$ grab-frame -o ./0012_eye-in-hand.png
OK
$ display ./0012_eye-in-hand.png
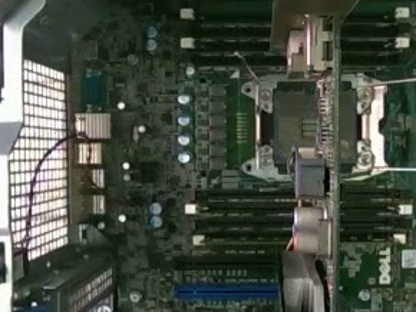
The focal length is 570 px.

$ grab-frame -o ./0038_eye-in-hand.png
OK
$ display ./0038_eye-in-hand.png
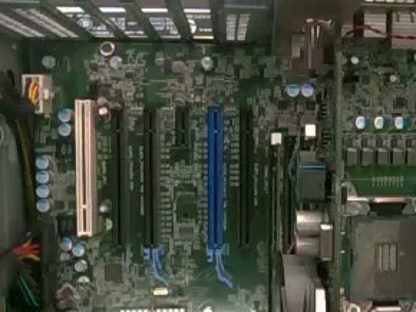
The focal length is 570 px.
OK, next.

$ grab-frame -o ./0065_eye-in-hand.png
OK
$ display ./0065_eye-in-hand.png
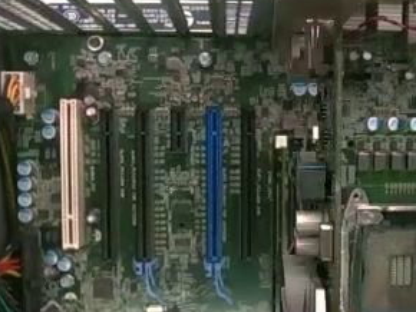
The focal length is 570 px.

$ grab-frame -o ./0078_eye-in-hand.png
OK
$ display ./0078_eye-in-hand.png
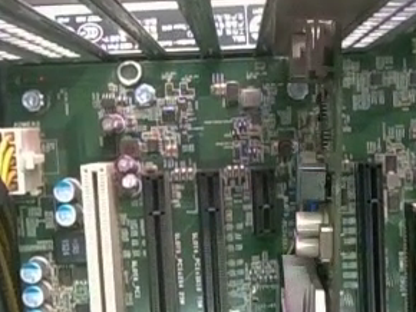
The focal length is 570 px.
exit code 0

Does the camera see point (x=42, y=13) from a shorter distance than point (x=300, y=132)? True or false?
true
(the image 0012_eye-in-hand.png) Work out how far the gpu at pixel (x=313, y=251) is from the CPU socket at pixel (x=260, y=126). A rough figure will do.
253 millimetres
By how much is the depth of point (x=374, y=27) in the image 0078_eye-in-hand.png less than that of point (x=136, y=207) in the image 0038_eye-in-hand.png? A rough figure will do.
212 millimetres
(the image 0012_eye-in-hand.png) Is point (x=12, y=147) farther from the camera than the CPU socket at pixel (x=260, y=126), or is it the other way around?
the CPU socket at pixel (x=260, y=126)
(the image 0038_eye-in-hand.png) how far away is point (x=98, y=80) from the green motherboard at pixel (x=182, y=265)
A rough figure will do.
132 millimetres
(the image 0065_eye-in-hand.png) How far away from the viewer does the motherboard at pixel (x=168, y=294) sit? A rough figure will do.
345 millimetres
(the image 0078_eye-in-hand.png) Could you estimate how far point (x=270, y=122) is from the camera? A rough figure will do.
219 millimetres
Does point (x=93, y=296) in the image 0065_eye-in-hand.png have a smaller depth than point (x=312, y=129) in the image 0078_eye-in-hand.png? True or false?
false
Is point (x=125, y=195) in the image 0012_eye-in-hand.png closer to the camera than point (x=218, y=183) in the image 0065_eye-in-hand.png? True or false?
false
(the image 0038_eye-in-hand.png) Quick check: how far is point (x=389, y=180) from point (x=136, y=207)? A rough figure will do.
169 millimetres
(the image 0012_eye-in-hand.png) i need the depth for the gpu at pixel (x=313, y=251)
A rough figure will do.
152 millimetres
